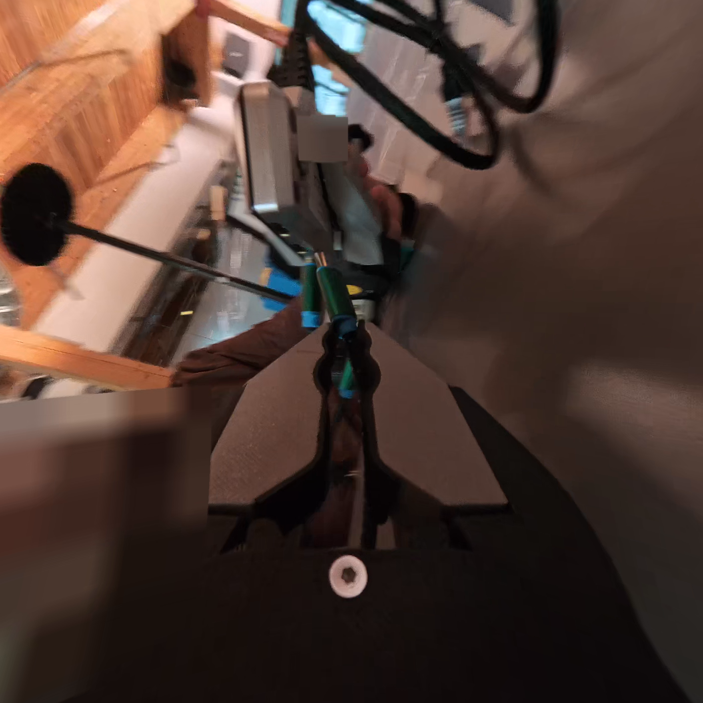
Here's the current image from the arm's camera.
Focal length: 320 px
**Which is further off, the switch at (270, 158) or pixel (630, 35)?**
pixel (630, 35)

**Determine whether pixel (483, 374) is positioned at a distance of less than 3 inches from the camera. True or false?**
false

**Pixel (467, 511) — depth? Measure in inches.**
2.5 inches

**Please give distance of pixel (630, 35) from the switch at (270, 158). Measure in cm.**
15.7 centimetres

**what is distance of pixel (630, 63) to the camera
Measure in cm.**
13.0 centimetres

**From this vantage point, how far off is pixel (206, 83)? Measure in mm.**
4798 millimetres

